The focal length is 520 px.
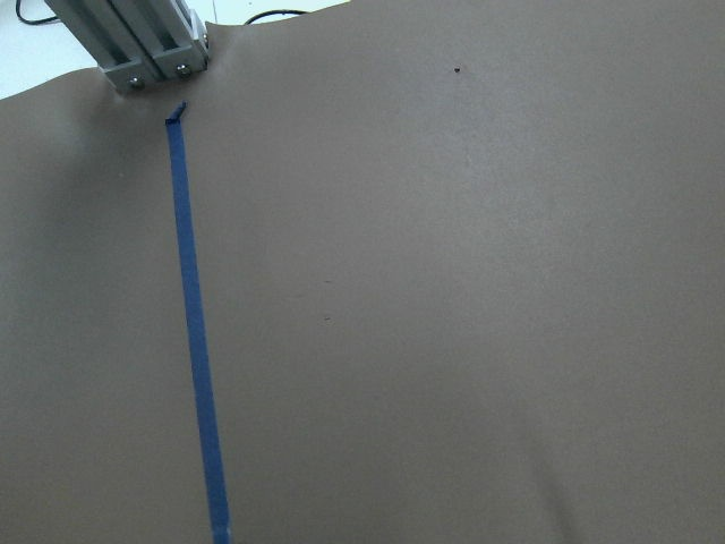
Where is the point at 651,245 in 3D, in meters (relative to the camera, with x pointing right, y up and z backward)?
(0.153, 0.013, -0.279)

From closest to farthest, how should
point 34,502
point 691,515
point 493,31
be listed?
point 691,515 < point 34,502 < point 493,31

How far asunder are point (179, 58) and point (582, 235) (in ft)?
0.882

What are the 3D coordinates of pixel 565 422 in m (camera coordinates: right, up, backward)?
(0.099, -0.074, -0.256)

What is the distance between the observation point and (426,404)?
0.878ft

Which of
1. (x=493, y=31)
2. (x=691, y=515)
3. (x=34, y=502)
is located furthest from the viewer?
(x=493, y=31)

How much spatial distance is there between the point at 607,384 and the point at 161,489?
233 mm

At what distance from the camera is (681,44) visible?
1.034 feet

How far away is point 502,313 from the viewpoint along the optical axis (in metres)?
0.278

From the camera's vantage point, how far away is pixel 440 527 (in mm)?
248

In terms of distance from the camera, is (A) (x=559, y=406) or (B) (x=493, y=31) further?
(B) (x=493, y=31)

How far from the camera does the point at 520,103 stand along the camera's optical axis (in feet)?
1.039

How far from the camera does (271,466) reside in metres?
0.267

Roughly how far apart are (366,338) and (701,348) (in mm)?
168

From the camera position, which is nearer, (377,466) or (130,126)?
(377,466)

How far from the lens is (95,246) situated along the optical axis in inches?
12.72

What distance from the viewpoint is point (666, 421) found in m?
0.251

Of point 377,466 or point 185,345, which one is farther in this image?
point 185,345

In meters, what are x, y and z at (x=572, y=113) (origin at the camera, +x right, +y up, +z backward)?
(0.124, 0.093, -0.310)

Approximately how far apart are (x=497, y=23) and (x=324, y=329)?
226 mm

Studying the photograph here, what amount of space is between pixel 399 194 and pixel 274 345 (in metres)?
0.112

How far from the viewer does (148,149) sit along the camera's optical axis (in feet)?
1.120

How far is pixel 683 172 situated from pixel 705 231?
0.036 meters
